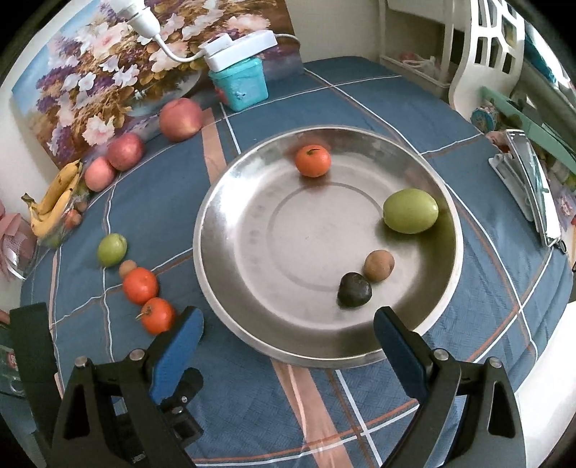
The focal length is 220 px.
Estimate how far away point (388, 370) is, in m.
0.137
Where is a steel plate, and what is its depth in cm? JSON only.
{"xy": [252, 202], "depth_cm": 22.2}
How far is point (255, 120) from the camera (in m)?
0.286
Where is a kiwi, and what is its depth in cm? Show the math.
Pixel: (378, 265)
Endpoints: (369, 281), (387, 250)
Size in the image = √((387 - 369)² + (281 - 250)²) = 36 px
Actual size ≈ 2.7 cm
Distance from the camera = focal length · actual size / size in the image = 220 · 2.7 / 36 = 16.5 cm
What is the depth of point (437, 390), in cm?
4.6
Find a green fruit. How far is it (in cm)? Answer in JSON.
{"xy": [410, 211], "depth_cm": 15.7}
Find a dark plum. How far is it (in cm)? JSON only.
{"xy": [355, 290], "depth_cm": 15.3}
